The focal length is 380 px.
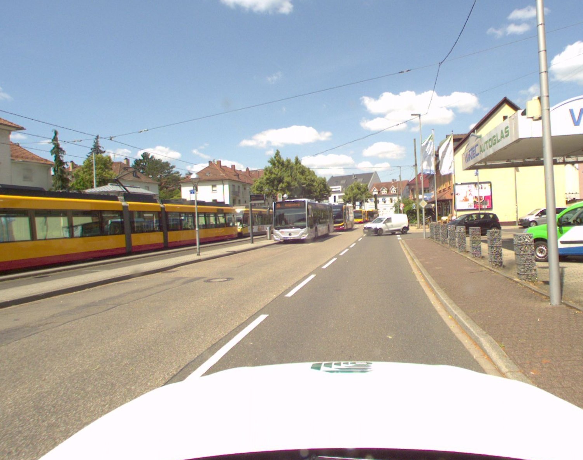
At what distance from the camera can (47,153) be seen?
5188cm

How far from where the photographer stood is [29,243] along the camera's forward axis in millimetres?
16015

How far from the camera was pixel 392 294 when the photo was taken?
24.9 feet

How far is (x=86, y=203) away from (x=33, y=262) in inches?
148

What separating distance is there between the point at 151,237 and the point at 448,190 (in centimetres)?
3013

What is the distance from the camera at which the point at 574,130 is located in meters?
9.67

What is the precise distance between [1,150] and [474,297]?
3871 cm

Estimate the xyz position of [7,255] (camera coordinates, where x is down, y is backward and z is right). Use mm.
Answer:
(895, -15167, -10179)

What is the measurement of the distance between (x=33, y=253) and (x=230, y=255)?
24.7 feet

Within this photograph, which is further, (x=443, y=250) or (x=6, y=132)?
(x=6, y=132)

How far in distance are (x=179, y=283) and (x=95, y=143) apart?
242 ft

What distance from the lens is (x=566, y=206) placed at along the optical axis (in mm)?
9600

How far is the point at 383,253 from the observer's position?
16.0 m

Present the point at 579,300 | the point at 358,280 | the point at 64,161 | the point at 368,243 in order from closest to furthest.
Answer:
the point at 579,300
the point at 358,280
the point at 368,243
the point at 64,161

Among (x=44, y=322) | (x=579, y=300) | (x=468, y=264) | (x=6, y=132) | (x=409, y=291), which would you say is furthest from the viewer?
(x=6, y=132)

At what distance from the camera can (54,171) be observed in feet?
170

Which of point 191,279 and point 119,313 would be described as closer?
point 119,313

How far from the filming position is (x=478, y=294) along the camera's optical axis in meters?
6.49

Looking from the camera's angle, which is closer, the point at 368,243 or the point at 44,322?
the point at 44,322

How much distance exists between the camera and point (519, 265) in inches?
286

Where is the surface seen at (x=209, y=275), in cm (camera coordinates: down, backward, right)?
(129, -1126, -227)

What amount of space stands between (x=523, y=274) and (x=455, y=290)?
5.19ft

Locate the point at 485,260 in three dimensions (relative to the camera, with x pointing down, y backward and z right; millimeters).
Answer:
(903, -10836, 5929)
